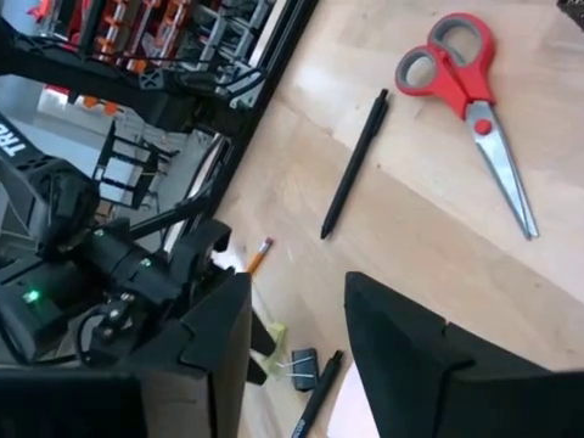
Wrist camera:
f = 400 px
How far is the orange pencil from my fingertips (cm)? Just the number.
35.6

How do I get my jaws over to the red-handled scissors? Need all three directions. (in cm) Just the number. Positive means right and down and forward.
+12.9, -4.9, +19.5

